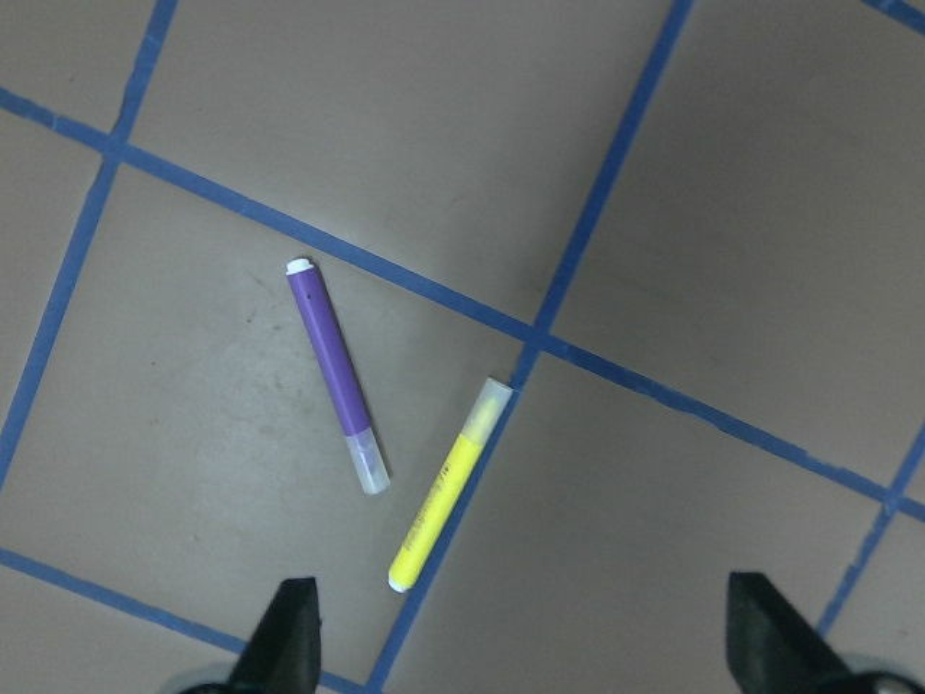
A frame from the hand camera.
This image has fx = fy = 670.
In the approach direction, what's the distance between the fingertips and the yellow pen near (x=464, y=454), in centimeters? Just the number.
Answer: 21.2
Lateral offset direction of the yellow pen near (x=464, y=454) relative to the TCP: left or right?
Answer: left
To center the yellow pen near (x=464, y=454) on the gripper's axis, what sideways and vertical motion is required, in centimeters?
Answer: left 1.5; down 2.5
